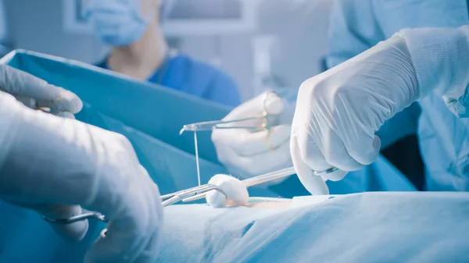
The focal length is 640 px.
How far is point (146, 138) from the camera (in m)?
0.84
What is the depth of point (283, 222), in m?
0.62
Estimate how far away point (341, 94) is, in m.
0.65
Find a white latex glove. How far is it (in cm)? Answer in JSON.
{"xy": [349, 111], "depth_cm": 65.7}
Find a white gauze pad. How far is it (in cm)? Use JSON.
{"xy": [228, 190], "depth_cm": 70.2}
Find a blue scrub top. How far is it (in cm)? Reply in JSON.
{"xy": [195, 79], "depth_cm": 135.9}
